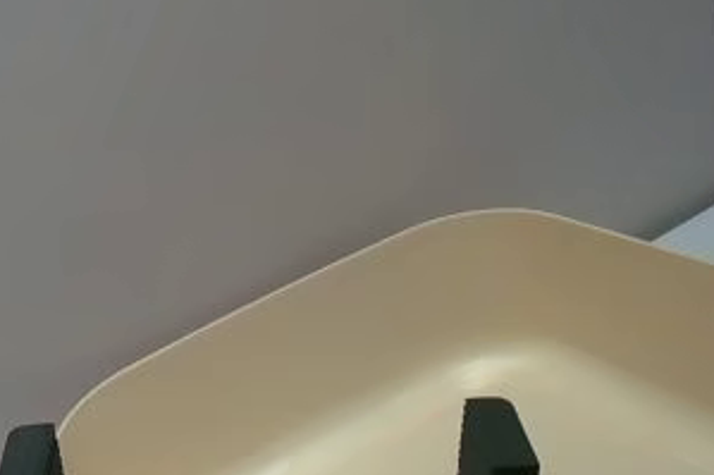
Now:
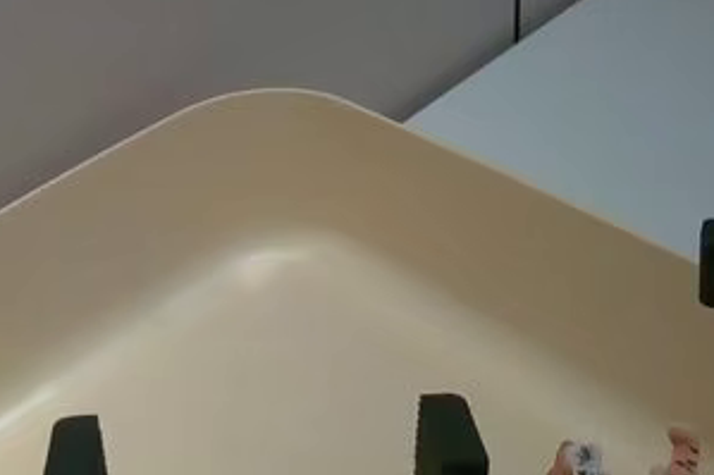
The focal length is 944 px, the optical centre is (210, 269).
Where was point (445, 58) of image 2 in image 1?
[662, 203]
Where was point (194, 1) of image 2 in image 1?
[416, 138]
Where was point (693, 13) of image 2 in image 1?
out of view
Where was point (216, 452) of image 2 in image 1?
out of view
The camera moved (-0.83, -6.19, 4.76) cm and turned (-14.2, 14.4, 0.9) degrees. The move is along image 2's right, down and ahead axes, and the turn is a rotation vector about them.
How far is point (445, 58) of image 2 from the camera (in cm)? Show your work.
Match in image 1: (662, 203)
Lens distortion: small
With the camera's turn undone = (662, 203) rotated by (14.2, -14.4, -0.9) degrees = (407, -32)
Shift in y = -32 − 58 = -90 px
Pixels from centre = -32 − 269 = -301 px
Depth = (focal length × move down − pixels from centre × move ahead) ÷ shift = (944 × (-6.19) − (-301) × 4.76) ÷ (-90) = (-5843.36 − (-1432.76)) ÷ (-90) = -4410.6 ÷ (-90) = 49.0 cm
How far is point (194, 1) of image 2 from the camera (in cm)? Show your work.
Match in image 1: (416, 138)
Lens distortion: small
With the camera's turn undone = (416, 138) rotated by (14.2, -14.4, -0.9) degrees = (176, -111)
Shift in y = -111 − 1 = -112 px
Pixels from centre = -111 − 269 = -380 px
Depth = (focal length × move down − pixels from centre × move ahead) ÷ shift = (944 × (-6.19) − (-380) × 4.76) ÷ (-112) = (-5843.36 − (-1808.8)) ÷ (-112) = -4034.56 ÷ (-112) = 36.0 cm
